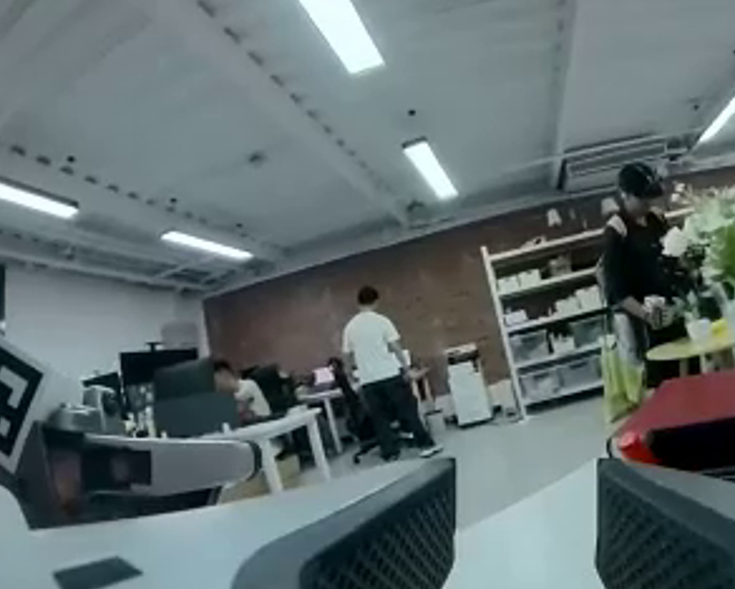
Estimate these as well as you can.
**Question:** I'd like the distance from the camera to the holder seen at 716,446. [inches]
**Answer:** 7.3

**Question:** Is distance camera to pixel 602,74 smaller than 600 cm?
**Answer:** Yes

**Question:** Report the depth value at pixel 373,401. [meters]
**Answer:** 4.023

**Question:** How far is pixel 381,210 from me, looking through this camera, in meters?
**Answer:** 5.060

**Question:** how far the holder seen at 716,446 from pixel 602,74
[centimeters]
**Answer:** 347.3

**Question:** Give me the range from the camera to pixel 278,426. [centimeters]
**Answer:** 244.5

